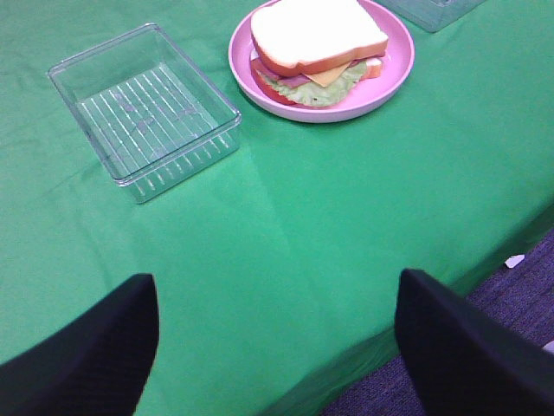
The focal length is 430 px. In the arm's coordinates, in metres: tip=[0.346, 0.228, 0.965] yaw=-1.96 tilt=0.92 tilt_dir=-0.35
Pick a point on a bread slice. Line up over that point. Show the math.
Bread slice: pixel (300, 36)
Where the gripper would land: (285, 397)
Gap right in the picture ≈ 0.022 m
Gap up in the picture ≈ 0.349 m
Picture right, in the arm's axes = (cos(yaw), sin(yaw)) = (cos(-1.96), sin(-1.96)) = (-0.379, -0.925)
Picture up, in the arm's axes = (-sin(yaw), cos(yaw)) = (0.925, -0.379)
Move = gap right * picture right + gap up * picture up = 0.022 * (-0.379, -0.925) + 0.349 * (0.925, -0.379) = (0.314, -0.153) m
Target = tip + move = (0.346, 0.228) + (0.314, -0.153) = (0.660, 0.075) m
Distance to move = sqrt(0.314^2 + (-0.153)^2) = 0.349 m
Lined up before moving (within 0.02 m)? 0.349 >= 0.02, so no
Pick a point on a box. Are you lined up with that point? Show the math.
Box: pixel (157, 121)
Where the gripper would land: (285, 397)
Gap right in the picture ≈ -0.140 m
Gap up in the picture ≈ 0.278 m
Picture right, in the arm's axes = (cos(yaw), sin(yaw)) = (cos(-1.96), sin(-1.96)) = (-0.379, -0.925)
Picture up, in the arm's axes = (-sin(yaw), cos(yaw)) = (0.925, -0.379)
Move = gap right * picture right + gap up * picture up = -0.140 * (-0.379, -0.925) + 0.278 * (0.925, -0.379) = (0.310, 0.024) m
Target = tip + move = (0.346, 0.228) + (0.310, 0.024) = (0.656, 0.252) m
Distance to move = sqrt(0.310^2 + 0.024^2) = 0.311 m
Lined up (within 0.02 m)? 0.311 >= 0.02, so no
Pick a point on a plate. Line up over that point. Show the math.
Plate: pixel (370, 94)
Where the gripper would land: (285, 397)
Gap right in the picture ≈ 0.099 m
Gap up in the picture ≈ 0.307 m
Picture right, in the arm's axes = (cos(yaw), sin(yaw)) = (cos(-1.96), sin(-1.96)) = (-0.379, -0.925)
Picture up, in the arm's axes = (-sin(yaw), cos(yaw)) = (0.925, -0.379)
Move = gap right * picture right + gap up * picture up = 0.099 * (-0.379, -0.925) + 0.307 * (0.925, -0.379) = (0.246, -0.208) m
Target = tip + move = (0.346, 0.228) + (0.246, -0.208) = (0.592, 0.020) m
Distance to move = sqrt(0.246^2 + (-0.208)^2) = 0.322 m
Lined up before moving (within 0.02 m)? 0.322 >= 0.02, so no
